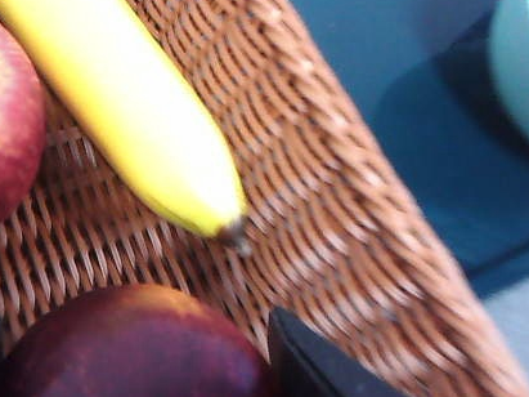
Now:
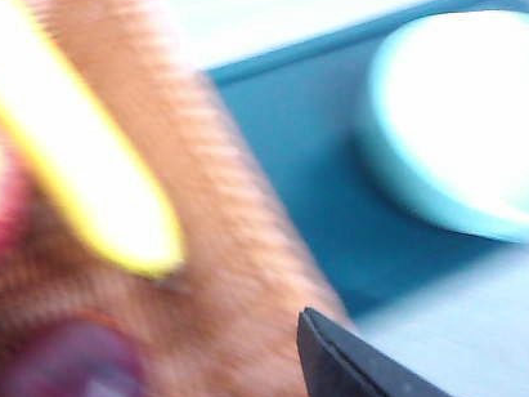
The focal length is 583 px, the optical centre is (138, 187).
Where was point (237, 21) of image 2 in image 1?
out of view
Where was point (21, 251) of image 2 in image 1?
[37, 196]
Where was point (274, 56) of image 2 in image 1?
out of view
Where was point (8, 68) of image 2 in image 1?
out of view
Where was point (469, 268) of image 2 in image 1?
out of view
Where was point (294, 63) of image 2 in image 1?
out of view
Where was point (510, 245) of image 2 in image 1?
out of view
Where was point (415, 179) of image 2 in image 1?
out of view
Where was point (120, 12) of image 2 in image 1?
out of view
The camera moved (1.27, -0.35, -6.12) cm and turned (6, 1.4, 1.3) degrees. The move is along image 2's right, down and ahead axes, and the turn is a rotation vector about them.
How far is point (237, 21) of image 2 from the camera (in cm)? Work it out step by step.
In image 1: out of view, so can't triangulate
Estimated depth ≈ 36.6 cm
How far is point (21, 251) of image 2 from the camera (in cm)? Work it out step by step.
In image 1: (37, 196)
Lens distortion: small
With the camera's turn undone = (37, 196) rotated by (-6, -1.4, -1.3) degrees = (22, 260)
Parallax in y = 260 − 251 = 9 px, too small to triangulate
Estimated depth ≈ 27.4 cm
